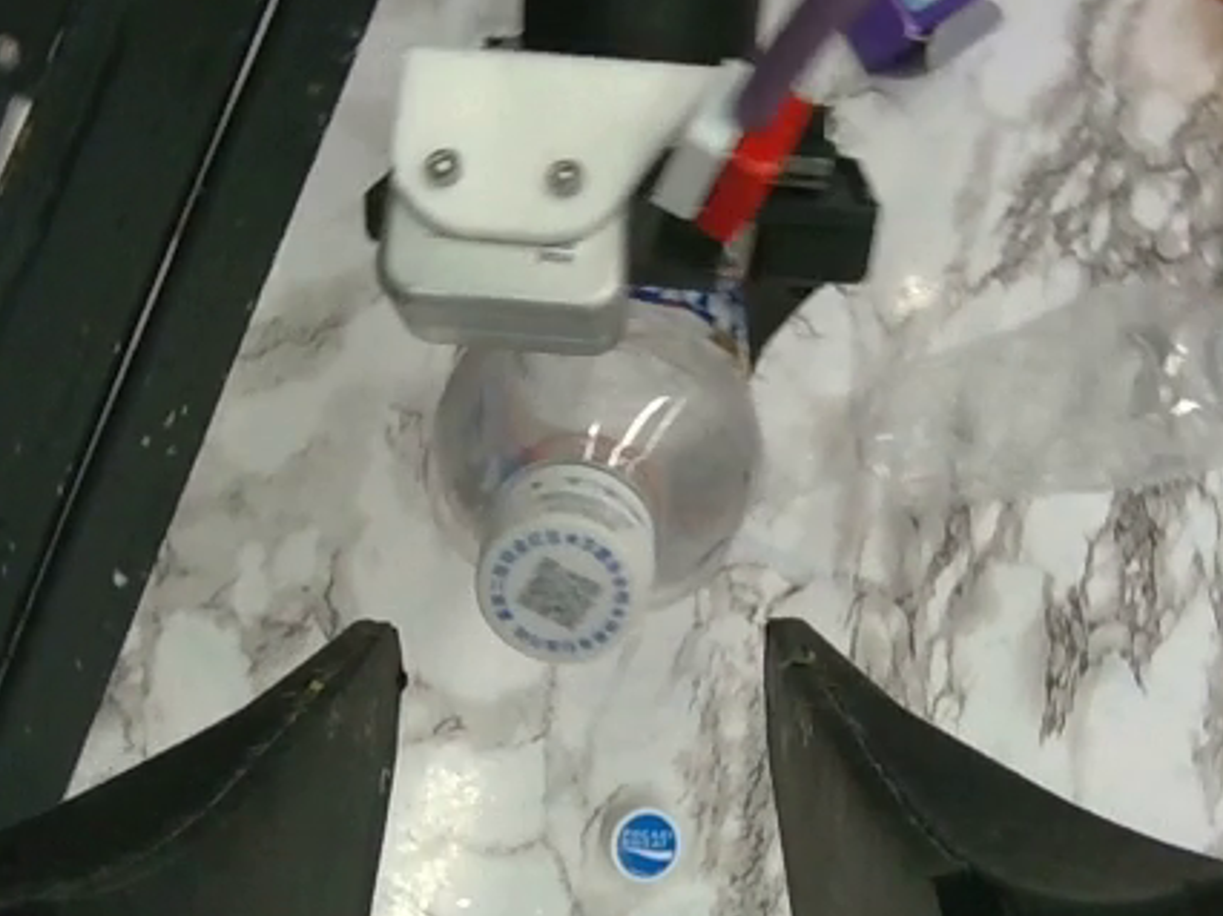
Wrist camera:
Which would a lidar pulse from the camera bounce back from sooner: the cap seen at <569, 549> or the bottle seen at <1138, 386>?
the cap
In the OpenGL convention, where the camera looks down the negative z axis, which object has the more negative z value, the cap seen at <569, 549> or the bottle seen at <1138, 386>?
the bottle
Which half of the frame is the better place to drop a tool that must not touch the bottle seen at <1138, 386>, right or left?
left
